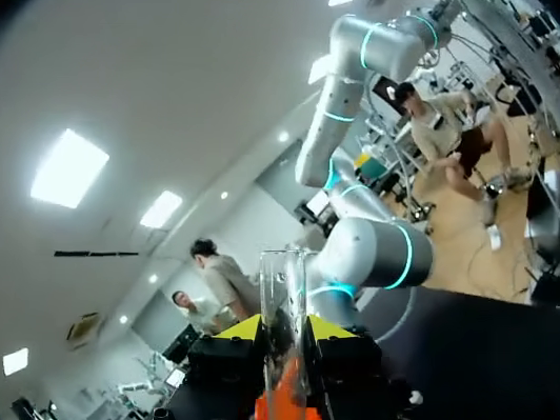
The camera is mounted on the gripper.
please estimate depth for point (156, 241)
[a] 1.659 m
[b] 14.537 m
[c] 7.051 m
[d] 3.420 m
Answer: d
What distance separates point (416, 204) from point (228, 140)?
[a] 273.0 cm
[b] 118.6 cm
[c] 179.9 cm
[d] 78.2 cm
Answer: a
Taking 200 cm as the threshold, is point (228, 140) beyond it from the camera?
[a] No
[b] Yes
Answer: b
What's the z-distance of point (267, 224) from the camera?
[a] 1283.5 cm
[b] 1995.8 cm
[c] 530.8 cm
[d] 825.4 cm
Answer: c
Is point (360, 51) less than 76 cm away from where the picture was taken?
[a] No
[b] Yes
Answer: b
